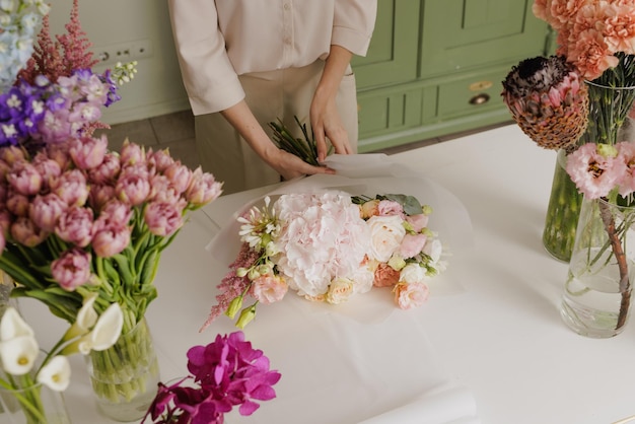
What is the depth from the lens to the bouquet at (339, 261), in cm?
118.6
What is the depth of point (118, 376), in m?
0.977
